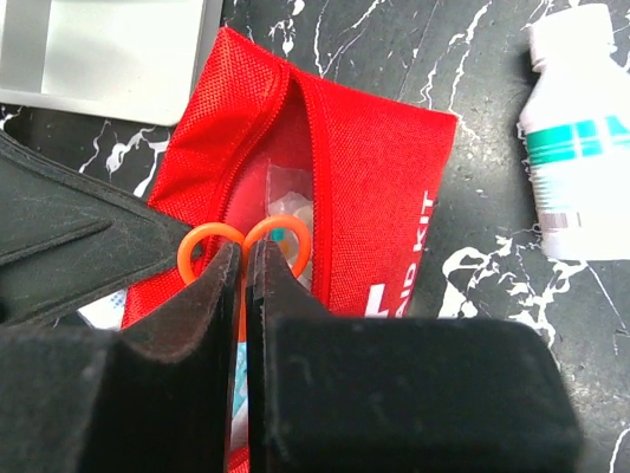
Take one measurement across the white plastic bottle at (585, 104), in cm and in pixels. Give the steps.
Actual size ≈ 10.0 cm
Edge pixels: (585, 6), (585, 259)
Size in the image = 259 - 6 = 253 px
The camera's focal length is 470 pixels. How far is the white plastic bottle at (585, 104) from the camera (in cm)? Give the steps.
Distance = focal length × actual size / size in the image = 470 × 10.0 / 253 = 18.6 cm
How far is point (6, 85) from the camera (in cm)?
29.3
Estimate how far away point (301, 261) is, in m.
0.15
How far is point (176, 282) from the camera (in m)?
0.18
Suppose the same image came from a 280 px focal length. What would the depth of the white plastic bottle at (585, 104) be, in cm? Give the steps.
Distance = focal length × actual size / size in the image = 280 × 10.0 / 253 = 11.1 cm
